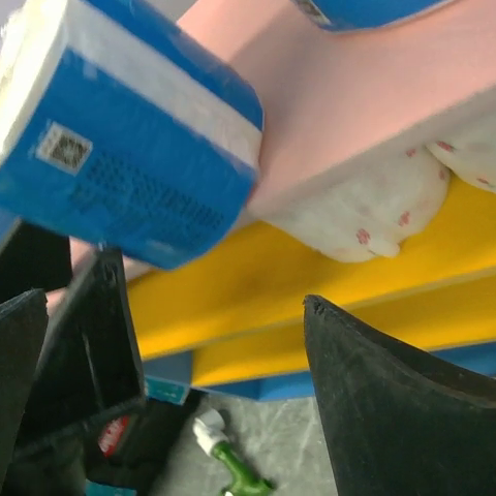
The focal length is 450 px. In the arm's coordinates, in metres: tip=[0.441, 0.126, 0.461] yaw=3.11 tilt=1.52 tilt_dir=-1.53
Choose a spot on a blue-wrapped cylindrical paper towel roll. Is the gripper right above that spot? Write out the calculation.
Blue-wrapped cylindrical paper towel roll: at (109, 147)
Spot straight below the gripper: (257, 335)
Error right in the image: about 0.002 m
Error up in the image: about 0.050 m
Image right, in the arm's axes = (cos(yaw), sin(yaw)) = (cos(3.11), sin(3.11)) = (-1.000, 0.032)
Image up, in the arm's axes = (-sin(yaw), cos(yaw)) = (-0.032, -1.000)
Move = error right * image right + error up * image up = 0.002 * (-1.000, 0.032) + 0.050 * (-0.032, -1.000) = (-0.004, -0.050) m
Target = tip + move = (0.441, 0.126) + (-0.004, -0.050) = (0.437, 0.076) m
Length of the move = sqrt((-0.004)^2 + (-0.050)^2) = 0.050 m
Lined up (within 0.02 m)? 0.050 >= 0.02, so no
